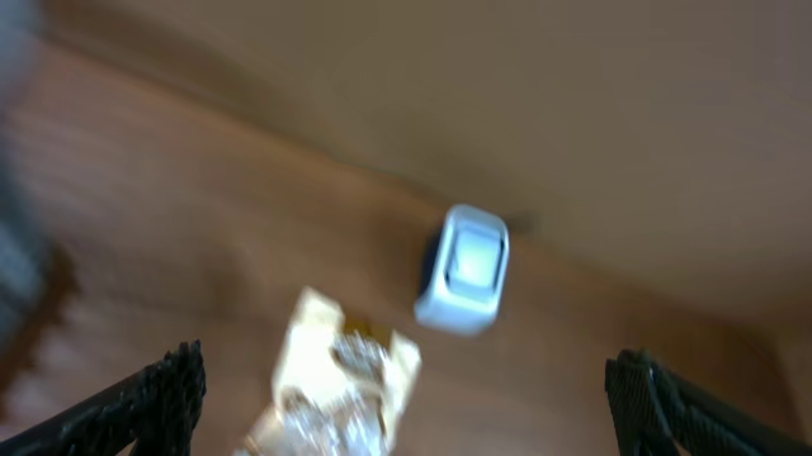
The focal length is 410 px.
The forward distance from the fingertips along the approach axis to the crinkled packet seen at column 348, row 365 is 24 centimetres.
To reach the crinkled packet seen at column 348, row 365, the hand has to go left.
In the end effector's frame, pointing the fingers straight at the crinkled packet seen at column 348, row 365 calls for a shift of 6 centimetres to the left and 23 centimetres down.
